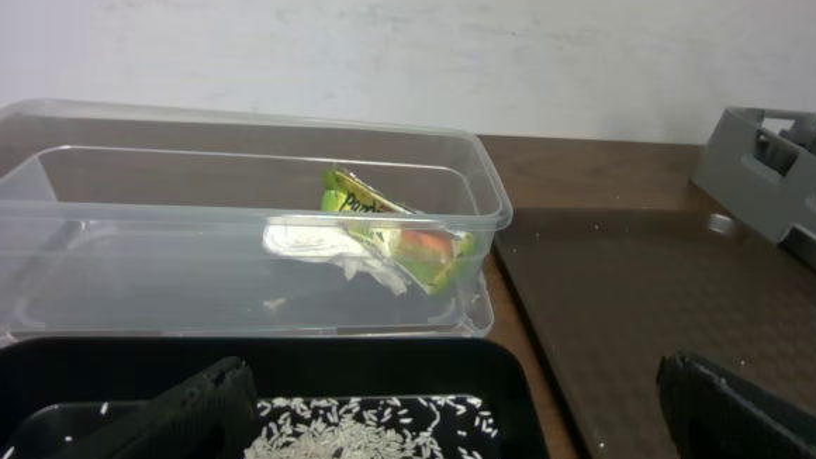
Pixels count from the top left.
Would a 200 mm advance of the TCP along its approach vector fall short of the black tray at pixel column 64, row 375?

No

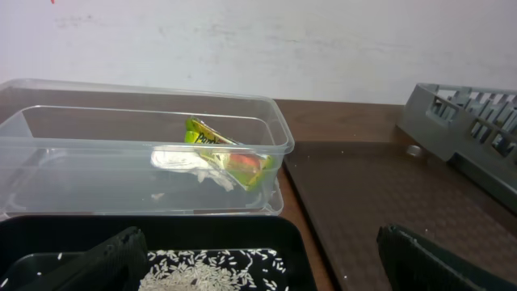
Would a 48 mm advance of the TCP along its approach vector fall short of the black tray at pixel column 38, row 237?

Yes

